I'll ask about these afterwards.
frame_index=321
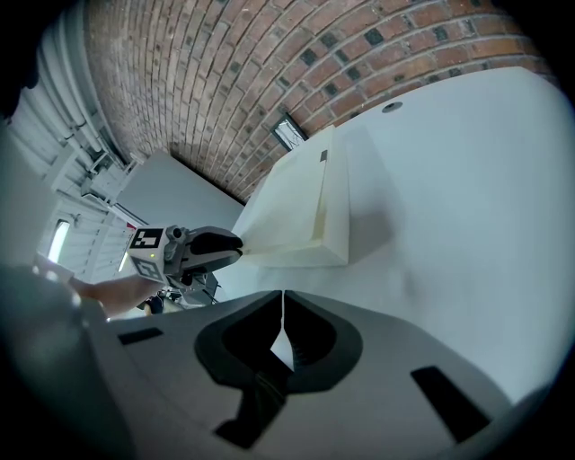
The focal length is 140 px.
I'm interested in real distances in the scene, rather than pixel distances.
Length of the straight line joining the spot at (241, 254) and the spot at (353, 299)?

Approximately 0.183 m.

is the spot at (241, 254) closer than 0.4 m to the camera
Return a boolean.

True

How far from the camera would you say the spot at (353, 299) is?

Approximately 0.130 m.

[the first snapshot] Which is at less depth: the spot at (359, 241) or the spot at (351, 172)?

The spot at (359, 241).

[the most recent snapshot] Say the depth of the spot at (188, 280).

Approximately 0.202 m.

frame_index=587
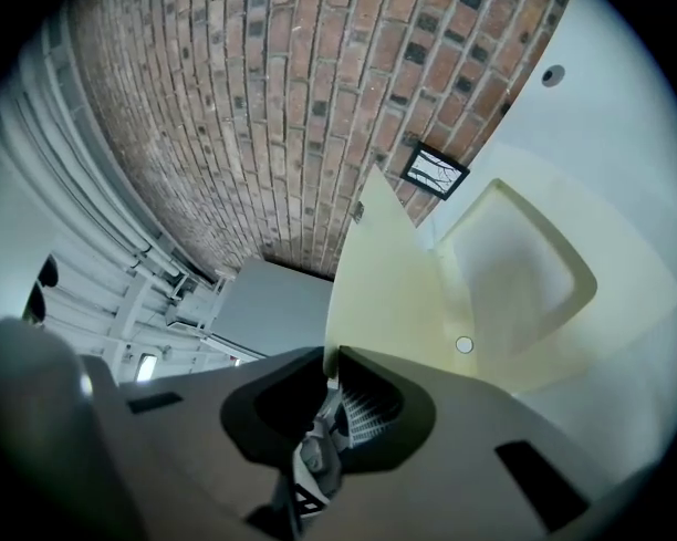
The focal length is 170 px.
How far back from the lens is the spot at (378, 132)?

Approximately 0.342 m.

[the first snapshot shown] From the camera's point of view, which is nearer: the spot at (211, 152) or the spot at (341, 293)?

The spot at (341, 293).

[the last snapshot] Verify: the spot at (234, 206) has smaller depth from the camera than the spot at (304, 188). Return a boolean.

False

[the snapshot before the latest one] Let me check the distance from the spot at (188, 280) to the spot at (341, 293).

Approximately 0.247 m.

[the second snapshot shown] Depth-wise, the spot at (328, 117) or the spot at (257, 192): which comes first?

The spot at (328, 117).

